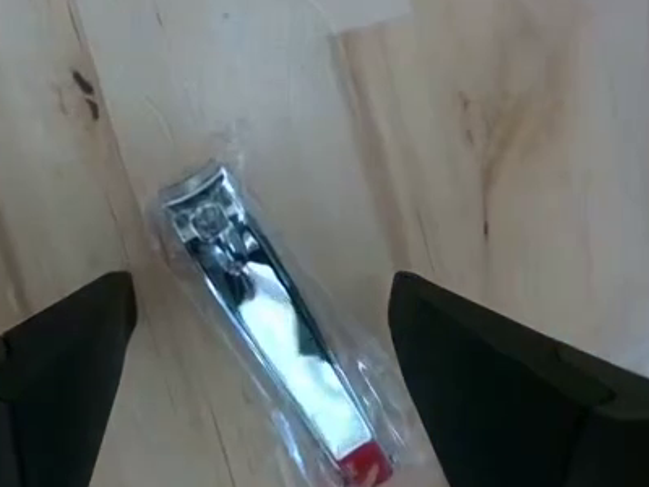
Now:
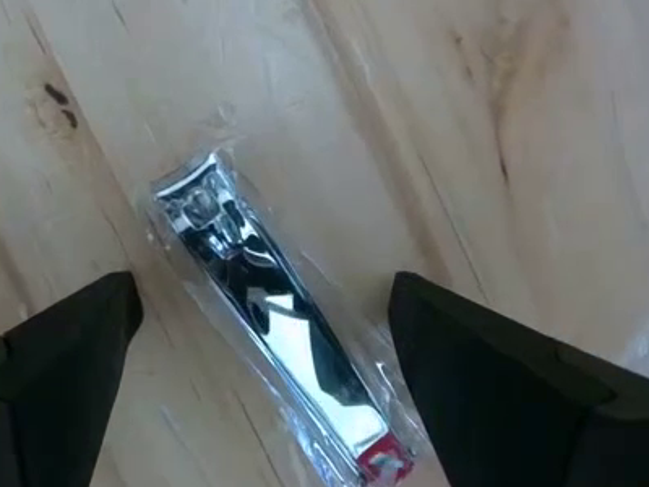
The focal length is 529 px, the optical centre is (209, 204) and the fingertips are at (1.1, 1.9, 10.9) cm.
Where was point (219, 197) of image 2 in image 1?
[227, 210]
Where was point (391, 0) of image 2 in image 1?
[413, 56]
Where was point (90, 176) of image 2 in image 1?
[102, 169]
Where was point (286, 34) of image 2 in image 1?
[312, 68]
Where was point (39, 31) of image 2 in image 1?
[77, 18]
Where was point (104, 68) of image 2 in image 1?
[135, 66]
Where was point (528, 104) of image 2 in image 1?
[513, 174]
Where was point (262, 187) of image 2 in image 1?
[267, 206]
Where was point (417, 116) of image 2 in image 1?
[418, 166]
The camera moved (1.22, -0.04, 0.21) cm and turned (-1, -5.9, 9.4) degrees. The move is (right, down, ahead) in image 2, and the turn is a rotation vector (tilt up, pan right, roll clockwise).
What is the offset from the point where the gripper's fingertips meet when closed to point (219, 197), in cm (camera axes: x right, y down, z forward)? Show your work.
Same point in image 1: (227, 210)
Lens distortion: small
Corrected for the turn = (227, 210) rotated by (1, 5.9, -9.4) degrees = (282, 193)
Disparity in x = 282 - 219 = 63 px
Pixels from centre = 282 - 209 = 73 px
Depth = (focal length * move right - pixels from centre * move ahead) / disparity = (529 * 1.22 - 73 * 0.21) / 63 = (645.38 - 15.33) / 63 = 630.05 / 63 = 10.0 cm
Right of the camera = (x - centre x) * depth / focal length = (219 - 209) * 10.0 / 529 = 0.2 cm
Down from the camera = (y - centre y) * depth / focal length = (197 - 204) * 10.0 / 529 = -0.1 cm
From the fingertips = (right, down, depth) - fingertips = (0.2, -0.1, 10.0) - (1.1, 1.9, 10.9) = (-0.9, -2.0, -0.9) cm
If I closed now, would that point be between the fingertips? no
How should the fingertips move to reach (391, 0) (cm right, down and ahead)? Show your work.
Same point in image 1: (413, 56)
Lens distortion: small
Corrected for the turn = (413, 56) rotated by (1, 5.9, -9.4) degrees = (450, 2)
Disparity in x = 450 - 391 = 59 px
Pixels from centre = 450 - 209 = 241 px
Depth = (focal length * move right - pixels from centre * move ahead) / disparity = (529 * 1.22 - 241 * 0.21) / 59 = (645.38 - 50.61) / 59 = 594.77 / 59 = 10.1 cm
Right of the camera = (x - centre x) * depth / focal length = (391 - 209) * 10.1 / 529 = 3.5 cm
Down from the camera = (y - centre y) * depth / focal length = (0 - 204) * 10.1 / 529 = -3.9 cm
From the fingertips = (right, down, depth) - fingertips = (3.5, -3.9, 10.1) - (1.1, 1.9, 10.9) = (2.4, -5.8, -0.8) cm
If I closed now, would that point be between the fingertips? no
